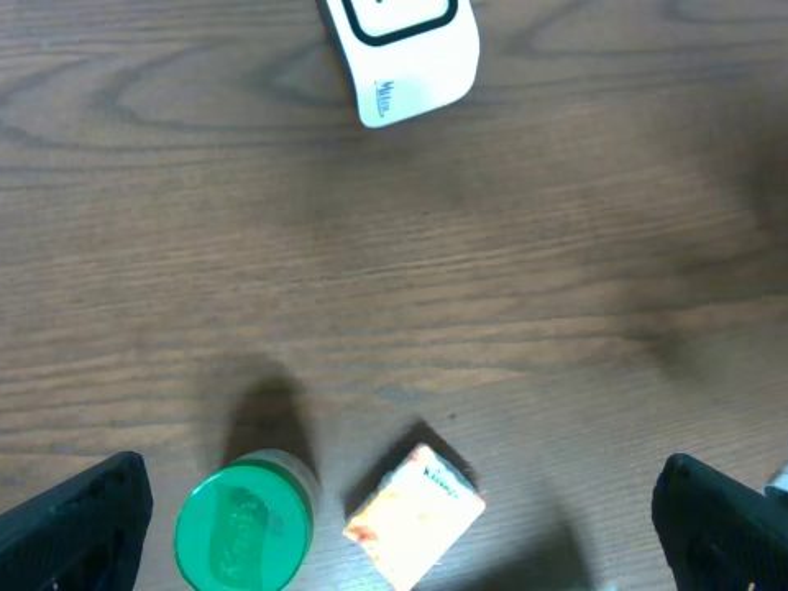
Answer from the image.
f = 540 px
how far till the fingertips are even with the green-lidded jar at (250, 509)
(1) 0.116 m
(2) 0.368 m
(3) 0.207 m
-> (1) 0.116 m
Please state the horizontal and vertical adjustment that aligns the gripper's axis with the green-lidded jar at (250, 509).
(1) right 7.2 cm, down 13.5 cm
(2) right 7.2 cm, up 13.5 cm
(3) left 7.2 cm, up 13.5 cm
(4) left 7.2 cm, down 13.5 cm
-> (4) left 7.2 cm, down 13.5 cm
